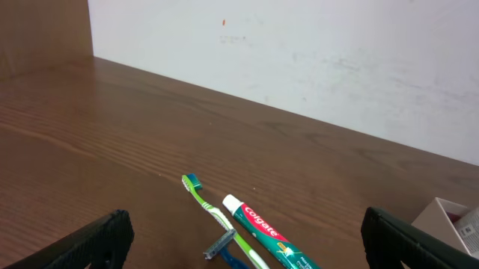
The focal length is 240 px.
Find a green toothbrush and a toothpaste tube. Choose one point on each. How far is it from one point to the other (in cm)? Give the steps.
Green toothbrush: at (191, 183), depth ≈ 32.7 cm
Toothpaste tube: at (283, 246), depth ≈ 26.4 cm
Gap across the image ≈ 12.6 cm
Depth gap = 32.7 - 26.4 = 6.3 cm
Distance = √(gap across the image² + depth gap²) = √(12.6² + 6.3²) = 14.1 cm
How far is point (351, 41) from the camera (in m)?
0.514
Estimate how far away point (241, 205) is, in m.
0.299
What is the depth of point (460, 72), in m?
0.497
